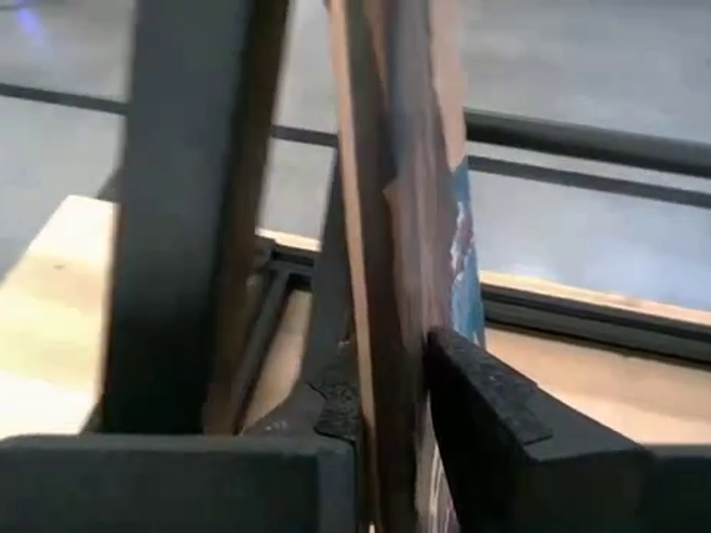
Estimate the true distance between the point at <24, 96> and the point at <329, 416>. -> I'd say 2.4 m.
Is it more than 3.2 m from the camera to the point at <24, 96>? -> no
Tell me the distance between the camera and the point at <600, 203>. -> Roughly 1.6 m.
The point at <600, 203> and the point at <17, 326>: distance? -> Just about 1.6 m.
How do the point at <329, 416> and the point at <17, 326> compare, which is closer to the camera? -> The point at <329, 416>.
